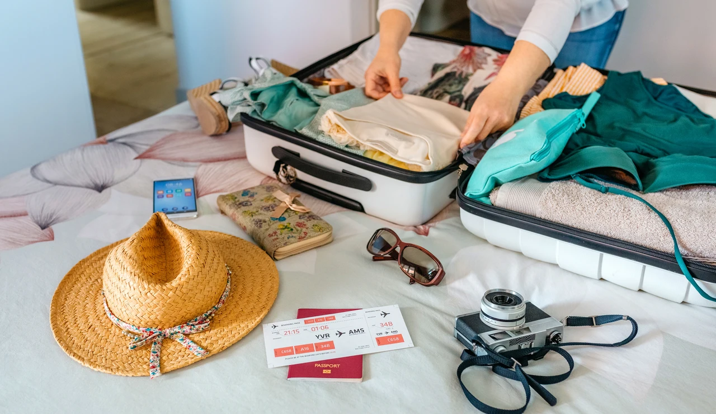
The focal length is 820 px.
Looking at this photo, what's the depth of the folded white garment at (401, 129)? Answer: 1.53 m
How far apart are the open suitcase at (349, 166) and the straw hat at (161, 299) in real space, point to point? Answer: 0.49 m
What's the depth to the straw hat? Answer: 1.20 m
Out of the open suitcase at (349, 166) and the spot at (507, 342), which is closer in? Answer: the spot at (507, 342)
